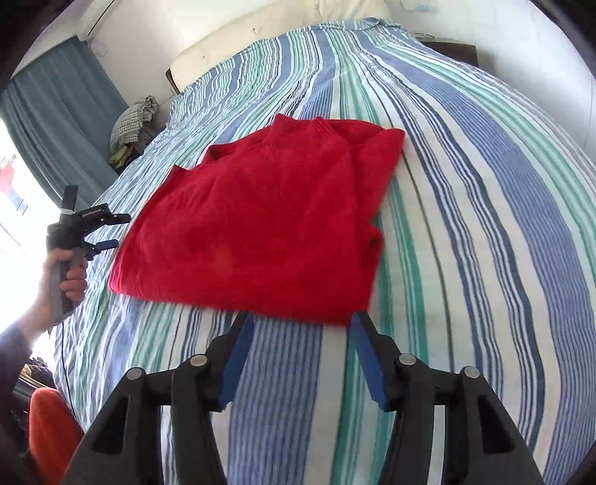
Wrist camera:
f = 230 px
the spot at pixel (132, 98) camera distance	150cm
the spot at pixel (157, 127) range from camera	173cm
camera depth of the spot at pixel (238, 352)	9cm
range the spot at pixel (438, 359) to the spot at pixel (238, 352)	10cm
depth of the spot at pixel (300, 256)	15cm
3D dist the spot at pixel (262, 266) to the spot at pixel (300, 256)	3cm
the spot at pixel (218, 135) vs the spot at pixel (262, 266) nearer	The spot at pixel (262, 266)
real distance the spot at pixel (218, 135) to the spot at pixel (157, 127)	209cm
